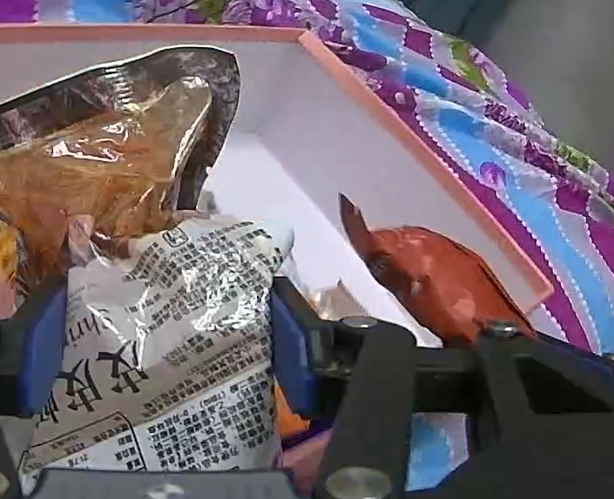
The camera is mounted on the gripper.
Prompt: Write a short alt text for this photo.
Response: A robot gripper at a printed snack packet over an open box on a patterned cloth.

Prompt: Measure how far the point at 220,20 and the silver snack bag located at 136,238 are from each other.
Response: 58.4 centimetres

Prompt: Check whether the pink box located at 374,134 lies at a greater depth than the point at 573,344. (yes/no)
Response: no

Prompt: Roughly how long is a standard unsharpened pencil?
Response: A standard unsharpened pencil is about 19 centimeters long.

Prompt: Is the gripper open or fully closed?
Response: It isn't fully closed, as its jaws are apart with a packet between them.

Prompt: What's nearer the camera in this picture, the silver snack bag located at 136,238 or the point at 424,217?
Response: the silver snack bag located at 136,238

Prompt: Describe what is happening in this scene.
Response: A black and blue gripper is at a white and printed snack packet, above a box with a white inside and a pinkish rim. Other packets are in view too, including a clear one with brown food and a shiny reddish-brown one. The box rests on a colorful patterned cloth with purple, blue and white stripes and flowers.

